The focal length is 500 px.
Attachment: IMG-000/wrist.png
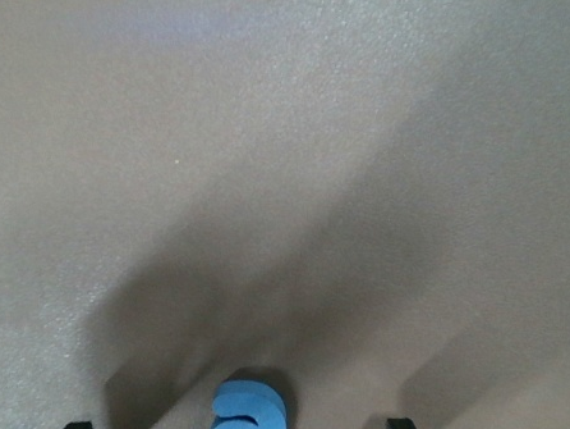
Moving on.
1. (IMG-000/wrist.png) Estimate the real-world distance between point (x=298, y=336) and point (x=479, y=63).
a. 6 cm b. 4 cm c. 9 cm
c. 9 cm
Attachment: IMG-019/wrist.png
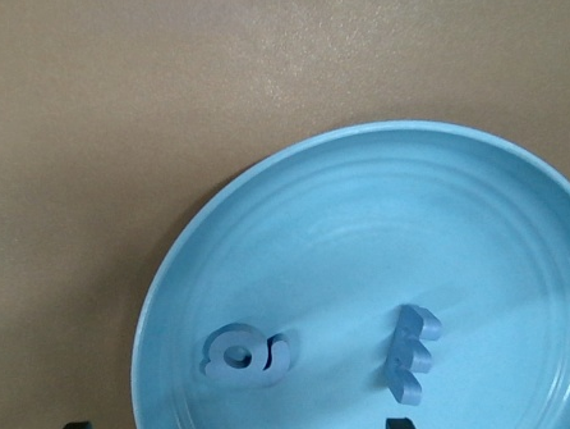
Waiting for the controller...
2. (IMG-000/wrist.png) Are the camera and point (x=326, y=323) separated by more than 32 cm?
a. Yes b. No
b. No
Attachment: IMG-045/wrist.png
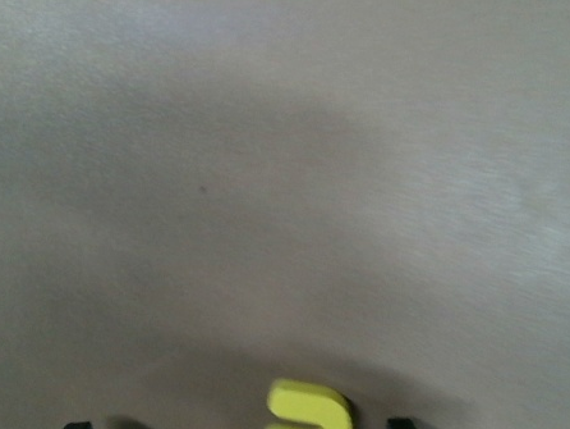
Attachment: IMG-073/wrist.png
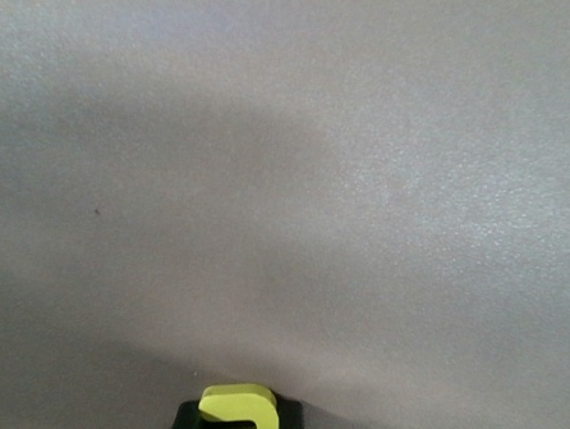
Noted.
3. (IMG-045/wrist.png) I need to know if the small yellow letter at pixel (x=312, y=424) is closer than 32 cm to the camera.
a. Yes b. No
a. Yes
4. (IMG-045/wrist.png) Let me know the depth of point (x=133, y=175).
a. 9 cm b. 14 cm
b. 14 cm
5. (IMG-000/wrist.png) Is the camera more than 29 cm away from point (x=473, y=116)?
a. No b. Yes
a. No
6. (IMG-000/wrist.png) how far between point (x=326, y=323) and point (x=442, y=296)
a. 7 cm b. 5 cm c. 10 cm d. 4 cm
d. 4 cm
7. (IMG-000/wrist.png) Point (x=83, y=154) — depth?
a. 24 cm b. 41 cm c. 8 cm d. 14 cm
d. 14 cm
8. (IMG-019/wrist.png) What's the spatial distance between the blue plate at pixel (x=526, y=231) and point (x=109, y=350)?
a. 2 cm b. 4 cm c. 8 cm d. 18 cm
d. 18 cm
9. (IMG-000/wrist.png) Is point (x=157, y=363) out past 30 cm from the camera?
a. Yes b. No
b. No
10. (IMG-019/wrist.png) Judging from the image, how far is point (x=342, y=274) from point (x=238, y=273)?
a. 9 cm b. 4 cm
b. 4 cm
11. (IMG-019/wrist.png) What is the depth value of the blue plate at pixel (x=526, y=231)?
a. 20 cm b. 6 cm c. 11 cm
a. 20 cm
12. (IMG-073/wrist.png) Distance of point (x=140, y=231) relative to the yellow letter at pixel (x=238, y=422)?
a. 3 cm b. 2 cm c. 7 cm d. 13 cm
c. 7 cm
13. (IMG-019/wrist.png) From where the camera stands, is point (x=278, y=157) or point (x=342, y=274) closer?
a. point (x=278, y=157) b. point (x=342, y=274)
a. point (x=278, y=157)
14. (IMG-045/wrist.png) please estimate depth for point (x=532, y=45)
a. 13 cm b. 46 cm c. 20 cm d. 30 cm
a. 13 cm
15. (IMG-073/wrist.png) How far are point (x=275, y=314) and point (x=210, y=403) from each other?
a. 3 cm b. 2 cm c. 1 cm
a. 3 cm
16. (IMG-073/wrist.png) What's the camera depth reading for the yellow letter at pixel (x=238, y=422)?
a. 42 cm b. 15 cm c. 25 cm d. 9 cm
b. 15 cm
